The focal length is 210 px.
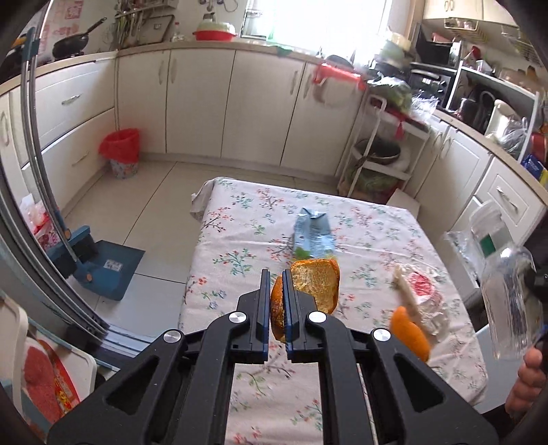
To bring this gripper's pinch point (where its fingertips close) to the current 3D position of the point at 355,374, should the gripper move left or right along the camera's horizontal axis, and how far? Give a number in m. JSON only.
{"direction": "right", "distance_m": 0.024}

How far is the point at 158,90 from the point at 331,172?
1189 mm

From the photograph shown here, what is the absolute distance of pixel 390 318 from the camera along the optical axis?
249 millimetres

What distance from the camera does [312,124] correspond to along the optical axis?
3.586 ft

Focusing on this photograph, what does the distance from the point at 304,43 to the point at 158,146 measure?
1.297m

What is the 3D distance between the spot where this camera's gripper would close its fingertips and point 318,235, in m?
0.178

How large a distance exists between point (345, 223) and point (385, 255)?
0.336 ft

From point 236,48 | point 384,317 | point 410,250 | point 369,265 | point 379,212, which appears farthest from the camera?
point 236,48

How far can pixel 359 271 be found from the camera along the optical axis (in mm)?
307

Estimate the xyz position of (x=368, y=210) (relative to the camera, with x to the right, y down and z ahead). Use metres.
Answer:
(0.218, -0.028, 0.444)

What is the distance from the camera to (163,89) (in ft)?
2.934

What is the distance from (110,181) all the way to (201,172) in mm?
588

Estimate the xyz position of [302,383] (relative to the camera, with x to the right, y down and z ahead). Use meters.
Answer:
(0.031, 0.168, 0.171)

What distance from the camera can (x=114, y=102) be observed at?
2.826 ft

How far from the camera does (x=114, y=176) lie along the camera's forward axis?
100.4 centimetres

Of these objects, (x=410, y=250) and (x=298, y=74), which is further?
(x=298, y=74)

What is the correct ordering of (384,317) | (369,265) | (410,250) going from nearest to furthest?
(384,317), (369,265), (410,250)

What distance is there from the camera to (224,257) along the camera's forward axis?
0.905ft

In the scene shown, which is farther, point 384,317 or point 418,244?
point 418,244

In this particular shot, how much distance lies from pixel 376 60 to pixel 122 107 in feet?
5.746

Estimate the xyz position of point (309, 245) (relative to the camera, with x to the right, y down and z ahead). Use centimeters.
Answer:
(5.0, 3.1, 27.8)

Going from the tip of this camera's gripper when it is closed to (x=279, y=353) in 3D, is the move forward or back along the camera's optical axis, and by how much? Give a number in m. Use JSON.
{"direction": "forward", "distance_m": 0.065}

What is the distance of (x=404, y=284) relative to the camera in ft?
0.897

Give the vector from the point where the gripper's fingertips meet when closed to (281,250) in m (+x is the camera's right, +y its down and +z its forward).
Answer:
(0.013, 0.006, 0.177)

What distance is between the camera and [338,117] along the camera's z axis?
105.9 cm

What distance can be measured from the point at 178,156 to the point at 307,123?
0.810m

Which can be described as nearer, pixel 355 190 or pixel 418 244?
pixel 418 244
